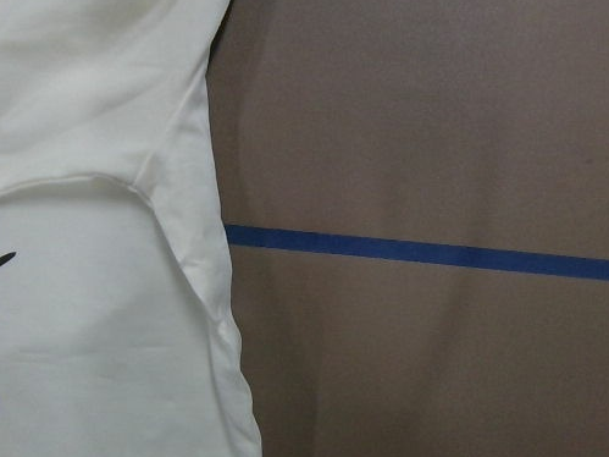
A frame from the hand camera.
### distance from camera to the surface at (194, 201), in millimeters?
About 273 millimeters from the camera.

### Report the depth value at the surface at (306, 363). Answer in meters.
It's 0.285 meters away.

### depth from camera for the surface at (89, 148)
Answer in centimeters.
28.5 centimeters or so.

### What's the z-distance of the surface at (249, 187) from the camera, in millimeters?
That's 284 millimeters.

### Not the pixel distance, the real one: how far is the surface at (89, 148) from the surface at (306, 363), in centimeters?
Somewhere around 15.3 centimeters.

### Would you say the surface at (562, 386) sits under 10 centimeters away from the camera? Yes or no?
No

